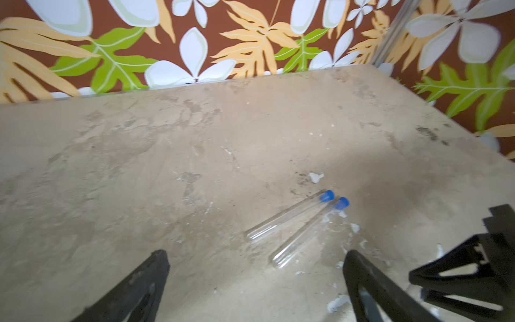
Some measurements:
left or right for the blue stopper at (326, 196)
right
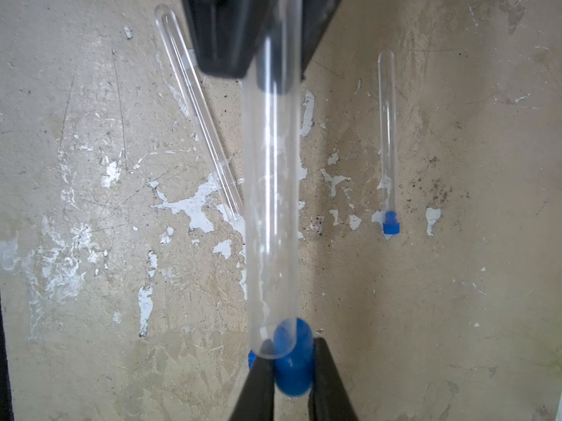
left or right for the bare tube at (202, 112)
left
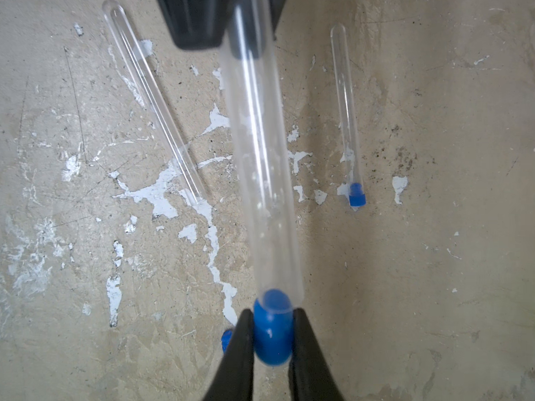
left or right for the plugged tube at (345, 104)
right
